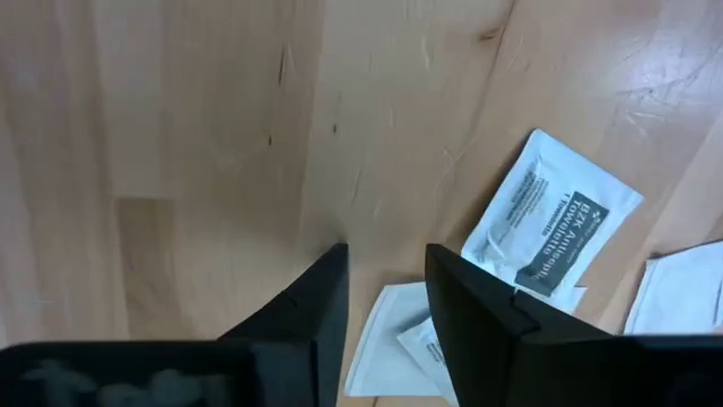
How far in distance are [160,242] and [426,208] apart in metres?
0.070

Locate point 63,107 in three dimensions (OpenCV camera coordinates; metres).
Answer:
(-0.059, -0.019, 0.073)

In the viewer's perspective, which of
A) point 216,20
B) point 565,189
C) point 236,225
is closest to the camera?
point 216,20

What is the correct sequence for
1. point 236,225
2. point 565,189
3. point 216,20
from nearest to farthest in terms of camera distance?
point 216,20 → point 236,225 → point 565,189

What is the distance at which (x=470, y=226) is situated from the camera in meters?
0.113

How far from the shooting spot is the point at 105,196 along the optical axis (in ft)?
0.270

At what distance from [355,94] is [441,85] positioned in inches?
0.85

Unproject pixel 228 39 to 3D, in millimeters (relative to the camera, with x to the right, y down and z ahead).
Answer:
(-27, -33, 75)

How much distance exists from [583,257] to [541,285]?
0.72 inches

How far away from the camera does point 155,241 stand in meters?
0.090

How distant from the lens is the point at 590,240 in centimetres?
12.8

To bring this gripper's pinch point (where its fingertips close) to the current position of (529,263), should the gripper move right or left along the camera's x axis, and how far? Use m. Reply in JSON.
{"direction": "right", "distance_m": 0.047}

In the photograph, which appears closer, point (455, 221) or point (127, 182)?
point (127, 182)

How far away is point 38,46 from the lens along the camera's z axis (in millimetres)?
68

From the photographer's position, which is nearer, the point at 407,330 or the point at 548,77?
the point at 548,77

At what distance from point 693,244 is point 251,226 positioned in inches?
6.68

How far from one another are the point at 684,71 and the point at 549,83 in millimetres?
46

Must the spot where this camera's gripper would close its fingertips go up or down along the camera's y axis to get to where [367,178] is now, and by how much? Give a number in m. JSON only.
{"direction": "up", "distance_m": 0.024}

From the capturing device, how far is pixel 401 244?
109 millimetres

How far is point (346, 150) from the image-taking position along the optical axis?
0.301 ft

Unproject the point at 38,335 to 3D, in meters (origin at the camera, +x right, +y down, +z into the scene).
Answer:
(-0.082, 0.035, 0.094)

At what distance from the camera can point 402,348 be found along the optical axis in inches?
5.13

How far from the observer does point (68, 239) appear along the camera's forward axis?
8.5cm

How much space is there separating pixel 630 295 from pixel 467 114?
0.119 metres

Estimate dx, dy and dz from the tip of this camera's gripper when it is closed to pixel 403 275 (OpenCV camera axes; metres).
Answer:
(0.003, 0.005, 0.006)

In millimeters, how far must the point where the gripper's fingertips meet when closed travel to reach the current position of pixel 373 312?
21
